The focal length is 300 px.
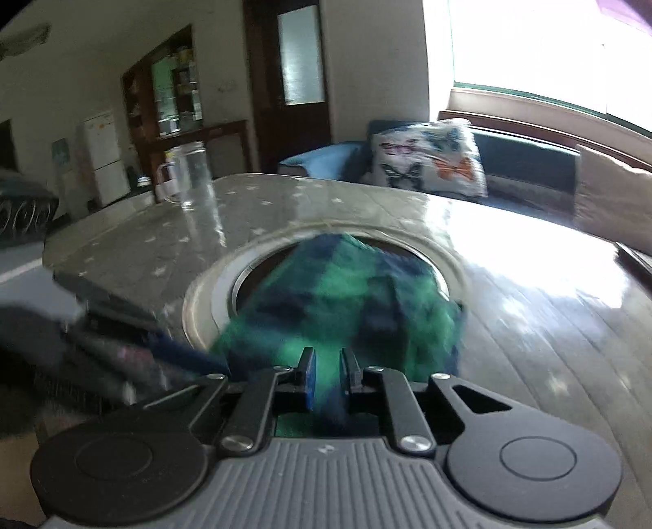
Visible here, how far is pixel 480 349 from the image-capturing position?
0.227 metres

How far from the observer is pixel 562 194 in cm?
131.1

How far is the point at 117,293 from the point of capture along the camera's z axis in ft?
1.095

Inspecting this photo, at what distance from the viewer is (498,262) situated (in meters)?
0.336

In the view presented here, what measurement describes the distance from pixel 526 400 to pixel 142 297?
40.8 centimetres

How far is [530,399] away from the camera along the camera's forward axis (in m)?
0.178

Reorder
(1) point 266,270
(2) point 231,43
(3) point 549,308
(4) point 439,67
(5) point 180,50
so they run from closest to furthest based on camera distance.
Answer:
1. (3) point 549,308
2. (1) point 266,270
3. (4) point 439,67
4. (2) point 231,43
5. (5) point 180,50

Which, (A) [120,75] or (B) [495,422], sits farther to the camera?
(A) [120,75]

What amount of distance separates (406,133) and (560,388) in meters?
1.718

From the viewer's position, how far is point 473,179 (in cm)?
141.6

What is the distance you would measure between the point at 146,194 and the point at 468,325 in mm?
4669

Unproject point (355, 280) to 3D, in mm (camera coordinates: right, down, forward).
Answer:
(25, -1, 245)

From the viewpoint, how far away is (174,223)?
1.696 feet

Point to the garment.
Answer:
(346,296)

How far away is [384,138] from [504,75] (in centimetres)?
144.0

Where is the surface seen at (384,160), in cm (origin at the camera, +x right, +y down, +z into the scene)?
(33.0, -68.3, 157.1)

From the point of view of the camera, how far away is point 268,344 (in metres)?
0.169

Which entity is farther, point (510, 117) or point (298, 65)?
point (298, 65)

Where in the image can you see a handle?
[161,182]
